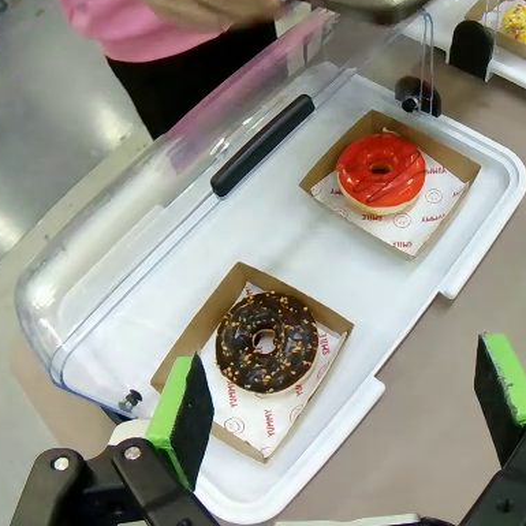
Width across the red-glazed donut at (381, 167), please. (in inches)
4 in

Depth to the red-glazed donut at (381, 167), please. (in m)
0.51 m

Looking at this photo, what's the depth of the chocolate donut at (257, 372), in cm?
40 cm

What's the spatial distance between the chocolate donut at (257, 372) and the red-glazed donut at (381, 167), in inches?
10 in

